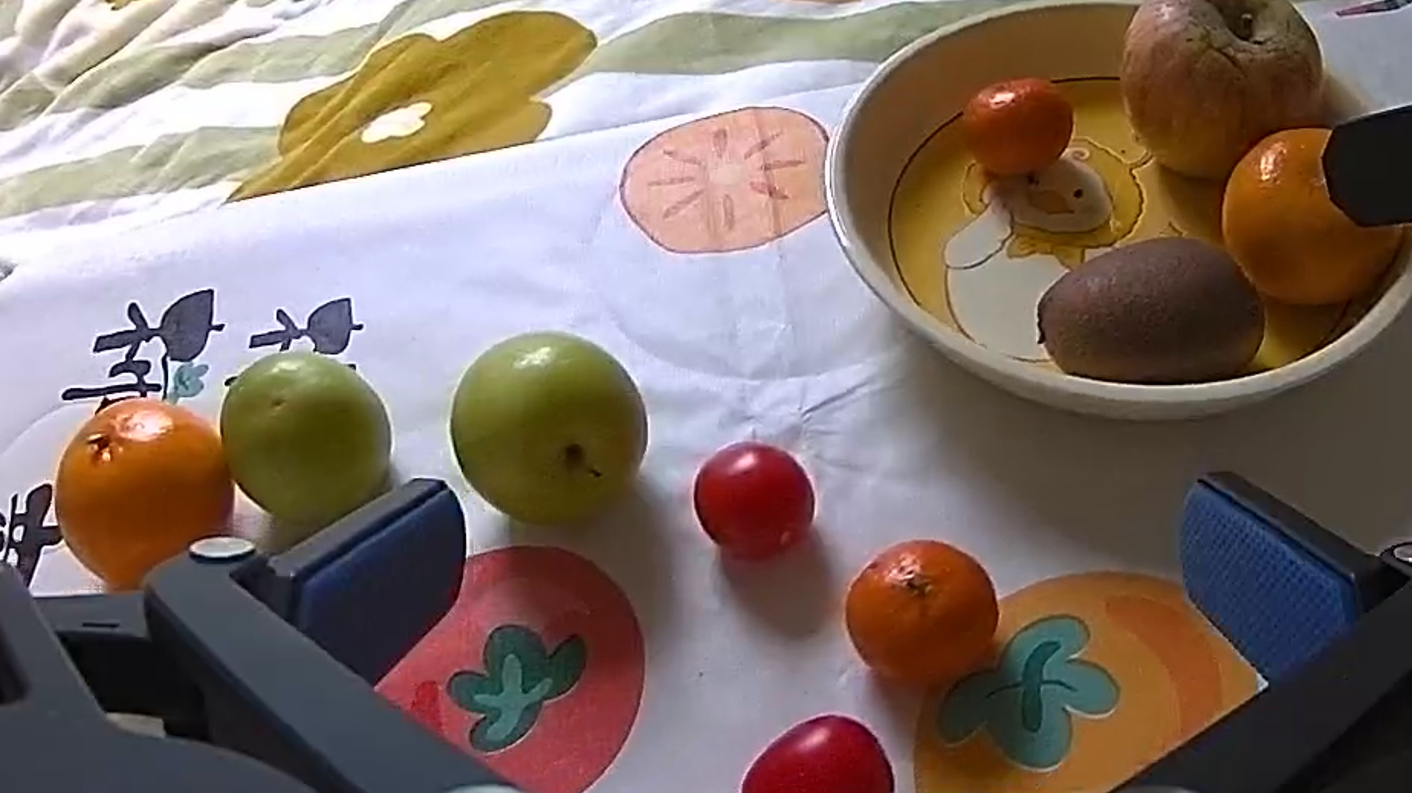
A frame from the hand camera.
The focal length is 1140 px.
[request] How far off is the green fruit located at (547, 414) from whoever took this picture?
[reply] The green fruit located at (547, 414) sits 11.4 in from the camera.
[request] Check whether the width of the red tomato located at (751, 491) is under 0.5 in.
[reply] no
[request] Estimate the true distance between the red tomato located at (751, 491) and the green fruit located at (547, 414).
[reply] distance from the red tomato located at (751, 491) to the green fruit located at (547, 414) is roughly 2.2 in
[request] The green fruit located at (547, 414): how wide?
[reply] From the image, the width of the green fruit located at (547, 414) is estimated at 2.1 in.
